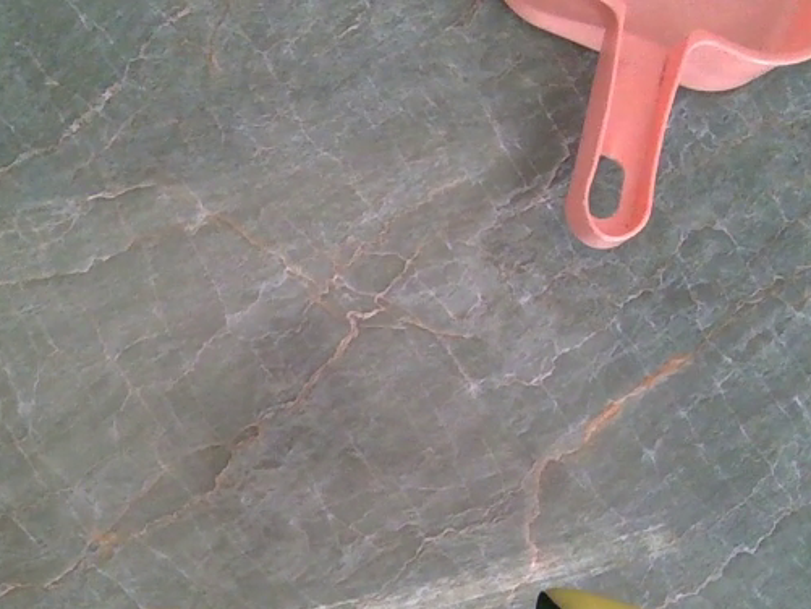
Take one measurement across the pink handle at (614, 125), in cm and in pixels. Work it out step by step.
Actual size: about 2.5 cm
Edges: (586, 120), (662, 136)
Size in pixels = sqrt((662 - 586)^2 + (136 - 120)^2) = 78 px
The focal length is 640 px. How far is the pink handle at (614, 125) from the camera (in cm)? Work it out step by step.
Depth = focal length * actual size / size in pixels = 640 * 2.5 / 78 = 20.5 cm
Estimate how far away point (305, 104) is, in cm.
23.2
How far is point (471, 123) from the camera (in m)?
0.24
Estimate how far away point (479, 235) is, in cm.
24.2
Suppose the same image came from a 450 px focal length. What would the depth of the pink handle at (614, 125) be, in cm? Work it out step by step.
Depth = focal length * actual size / size in pixels = 450 * 2.5 / 78 = 14.4 cm
